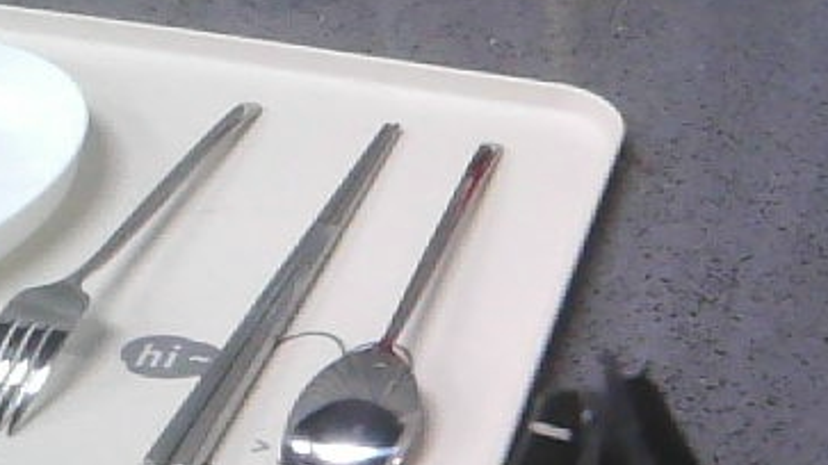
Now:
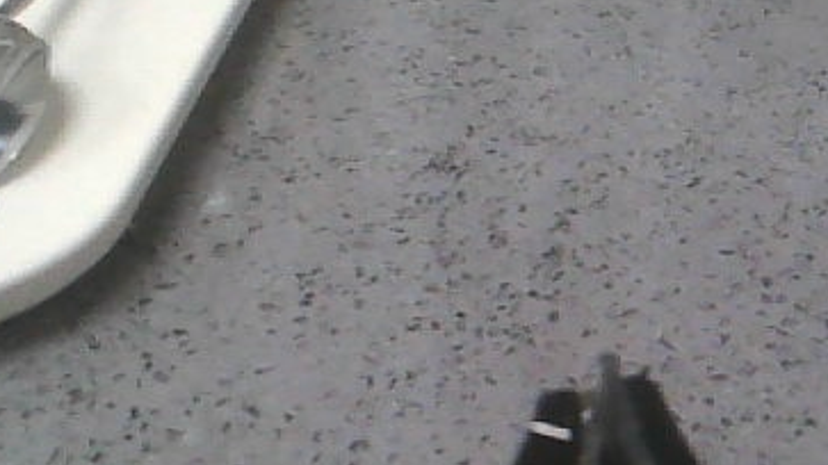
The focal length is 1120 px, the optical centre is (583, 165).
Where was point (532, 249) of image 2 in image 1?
out of view
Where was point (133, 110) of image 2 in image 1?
[471, 424]
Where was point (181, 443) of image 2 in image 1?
out of view
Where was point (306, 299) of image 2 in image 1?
out of view
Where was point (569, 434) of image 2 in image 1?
on the gripper
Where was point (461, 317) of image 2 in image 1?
out of view
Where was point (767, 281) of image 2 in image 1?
out of view
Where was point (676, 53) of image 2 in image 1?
out of view
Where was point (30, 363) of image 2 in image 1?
out of view
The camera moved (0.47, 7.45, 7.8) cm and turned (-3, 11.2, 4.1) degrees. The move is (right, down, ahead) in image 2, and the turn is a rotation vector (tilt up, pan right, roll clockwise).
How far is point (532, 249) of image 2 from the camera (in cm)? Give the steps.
In image 1: out of view, so can't triangulate
Depth by eye ≈ 21.6 cm
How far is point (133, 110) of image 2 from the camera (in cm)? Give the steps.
In image 1: (471, 424)
Lens distortion: small
Without the rotation = (471, 424) rotated by (3, -11.2, -4.1) degrees = (263, 387)
Shift in y = 387 − 110 = 277 px
Pixels from centre = 387 − 165 = 222 px
Depth = (focal length × move down − pixels from centre × move ahead) ÷ shift = (1120 × 7.45 − 222 × 7.8) ÷ 277 = (8344 − 1731.6) ÷ 277 = 6612.4 ÷ 277 = 23.9 cm
